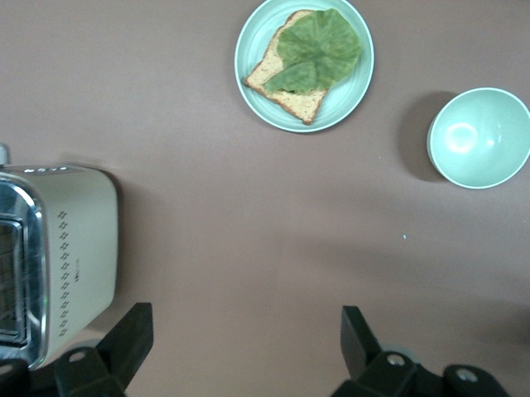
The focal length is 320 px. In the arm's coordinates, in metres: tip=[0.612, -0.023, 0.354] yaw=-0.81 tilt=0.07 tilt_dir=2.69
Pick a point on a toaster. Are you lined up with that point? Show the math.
Toaster: pixel (58, 208)
Spot straight below the gripper: (275, 215)
Gap right in the picture ≈ -0.255 m
Gap up in the picture ≈ 0.034 m
Picture right, in the arm's axes = (cos(yaw), sin(yaw)) = (cos(-0.81), sin(-0.81)) = (0.689, -0.724)
Picture up, in the arm's axes = (-sin(yaw), cos(yaw)) = (0.724, 0.689)
Move = gap right * picture right + gap up * picture up = -0.255 * (0.689, -0.724) + 0.034 * (0.724, 0.689) = (-0.151, 0.208) m
Goal = tip + move = (0.612, -0.023) + (-0.151, 0.208) = (0.461, 0.185) m
Distance to move = sqrt((-0.151)^2 + 0.208^2) = 0.257 m
Lined up (within 0.02 m)? 0.257 >= 0.02, so no
